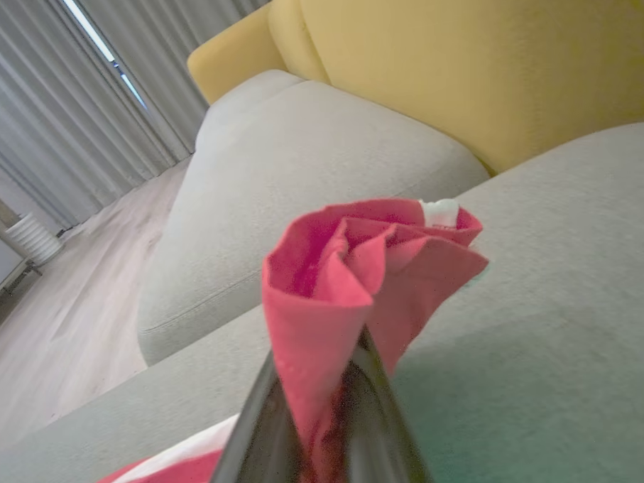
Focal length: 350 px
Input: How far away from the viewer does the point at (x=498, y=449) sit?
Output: around 14.2cm
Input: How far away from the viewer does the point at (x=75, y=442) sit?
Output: around 27.2cm
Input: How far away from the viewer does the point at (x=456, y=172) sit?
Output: around 46.5cm
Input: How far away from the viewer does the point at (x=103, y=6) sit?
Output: around 275.6cm
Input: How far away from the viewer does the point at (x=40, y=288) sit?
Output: around 225.2cm
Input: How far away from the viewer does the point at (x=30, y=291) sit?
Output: around 231.6cm
